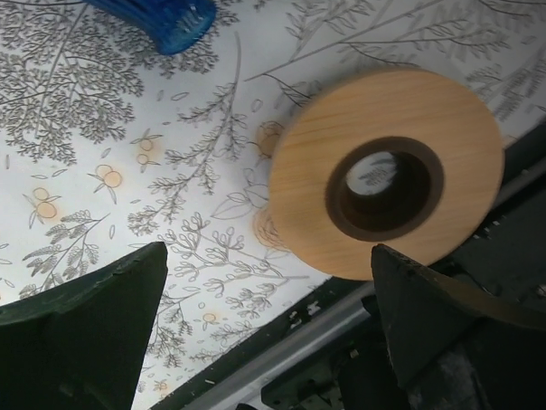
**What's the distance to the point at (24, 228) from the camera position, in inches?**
8.4 in.

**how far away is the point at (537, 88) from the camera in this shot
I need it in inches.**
7.3 in.

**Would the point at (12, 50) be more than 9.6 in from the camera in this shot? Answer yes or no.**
No.

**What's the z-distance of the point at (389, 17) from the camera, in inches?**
6.4 in.

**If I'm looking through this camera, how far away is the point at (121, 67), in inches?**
6.7 in.

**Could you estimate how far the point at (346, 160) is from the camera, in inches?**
6.8 in.

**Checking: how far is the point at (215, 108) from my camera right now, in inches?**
7.2 in.

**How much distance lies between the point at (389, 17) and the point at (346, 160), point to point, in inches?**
2.7 in.

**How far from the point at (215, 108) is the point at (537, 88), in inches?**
6.7 in.

